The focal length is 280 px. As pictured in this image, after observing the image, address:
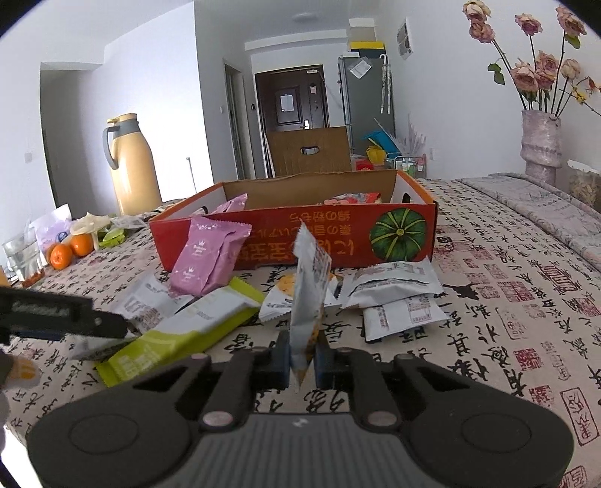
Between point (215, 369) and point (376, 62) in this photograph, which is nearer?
point (215, 369)

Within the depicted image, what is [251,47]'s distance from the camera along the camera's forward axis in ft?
11.225

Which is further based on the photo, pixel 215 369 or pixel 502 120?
pixel 502 120

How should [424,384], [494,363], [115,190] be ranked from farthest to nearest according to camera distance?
[115,190] → [494,363] → [424,384]

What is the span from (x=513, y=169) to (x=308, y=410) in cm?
114.0

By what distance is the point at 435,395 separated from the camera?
0.197ft

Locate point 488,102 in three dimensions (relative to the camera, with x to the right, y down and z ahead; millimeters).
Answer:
(807, -729, 835)

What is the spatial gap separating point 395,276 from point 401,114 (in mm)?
2749

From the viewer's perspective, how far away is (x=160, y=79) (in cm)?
218.1

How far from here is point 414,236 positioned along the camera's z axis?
0.258m

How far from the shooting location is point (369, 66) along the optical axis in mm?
2375

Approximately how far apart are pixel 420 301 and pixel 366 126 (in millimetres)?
3069

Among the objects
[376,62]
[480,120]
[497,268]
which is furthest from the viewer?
[376,62]

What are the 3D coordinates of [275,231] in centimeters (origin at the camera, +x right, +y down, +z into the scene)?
(-2.6, -4.0, 27.9)

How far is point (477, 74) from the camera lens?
844 mm

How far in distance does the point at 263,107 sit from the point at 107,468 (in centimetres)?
506.7

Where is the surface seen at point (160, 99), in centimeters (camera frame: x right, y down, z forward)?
(-150.7, -183.8, 229.8)

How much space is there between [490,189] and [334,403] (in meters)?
0.633

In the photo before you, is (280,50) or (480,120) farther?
(280,50)

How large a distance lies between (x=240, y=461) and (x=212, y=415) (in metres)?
0.016

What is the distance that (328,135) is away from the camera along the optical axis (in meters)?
1.222

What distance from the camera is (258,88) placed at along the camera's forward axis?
4015 millimetres

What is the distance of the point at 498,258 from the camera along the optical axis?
0.270 meters
